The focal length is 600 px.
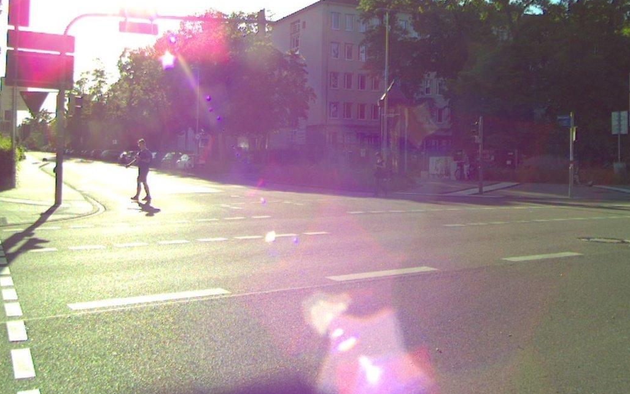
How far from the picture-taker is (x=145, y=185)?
19413 millimetres

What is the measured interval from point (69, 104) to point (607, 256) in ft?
44.6

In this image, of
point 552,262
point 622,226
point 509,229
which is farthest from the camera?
point 622,226

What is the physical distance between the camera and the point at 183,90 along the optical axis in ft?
215

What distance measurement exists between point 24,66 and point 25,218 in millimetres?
6243

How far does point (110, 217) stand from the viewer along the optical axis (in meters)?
11.9

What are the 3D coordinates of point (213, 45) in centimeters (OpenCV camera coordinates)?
(-998, -1441, 5823)

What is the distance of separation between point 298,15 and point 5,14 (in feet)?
188

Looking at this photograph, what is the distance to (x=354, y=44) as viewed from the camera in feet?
225

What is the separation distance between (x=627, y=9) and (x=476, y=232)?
36.7 m

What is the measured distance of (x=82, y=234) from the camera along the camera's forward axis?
9371 millimetres

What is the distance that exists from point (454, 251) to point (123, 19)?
12.9 metres

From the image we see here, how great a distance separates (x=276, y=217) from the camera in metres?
12.2

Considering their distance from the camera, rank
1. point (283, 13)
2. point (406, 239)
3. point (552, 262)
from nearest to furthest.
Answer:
point (552, 262) < point (406, 239) < point (283, 13)

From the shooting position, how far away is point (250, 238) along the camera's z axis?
30.6ft

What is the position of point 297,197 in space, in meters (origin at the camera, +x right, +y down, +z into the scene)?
(-0.55, 0.00, 17.90)

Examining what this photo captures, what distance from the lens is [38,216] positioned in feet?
40.6

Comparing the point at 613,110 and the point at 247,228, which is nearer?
the point at 247,228

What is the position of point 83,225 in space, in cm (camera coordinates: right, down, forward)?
(-409, 51, 1037)

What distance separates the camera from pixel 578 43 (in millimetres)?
40902

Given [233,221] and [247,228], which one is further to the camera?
[233,221]

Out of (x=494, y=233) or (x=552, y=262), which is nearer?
(x=552, y=262)

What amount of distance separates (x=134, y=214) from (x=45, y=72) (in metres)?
6.64
